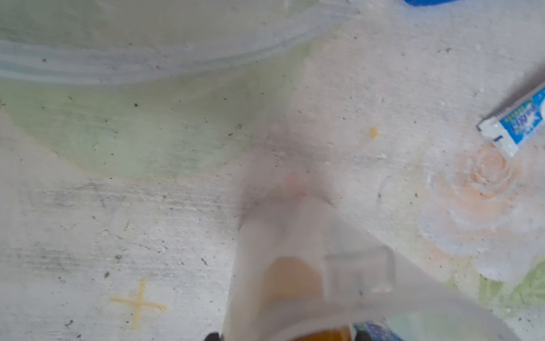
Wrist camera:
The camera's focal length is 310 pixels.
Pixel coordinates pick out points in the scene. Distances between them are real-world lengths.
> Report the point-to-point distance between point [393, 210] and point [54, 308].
My estimate is 218 millimeters.
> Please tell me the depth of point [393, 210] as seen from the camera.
About 203 millimeters from the camera.
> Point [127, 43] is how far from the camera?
It's about 183 millimeters away.
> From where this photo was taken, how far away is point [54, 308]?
I'd estimate 193 millimeters.
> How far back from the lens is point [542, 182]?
209 millimeters or so.
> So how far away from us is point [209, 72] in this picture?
It's 187 millimeters away.
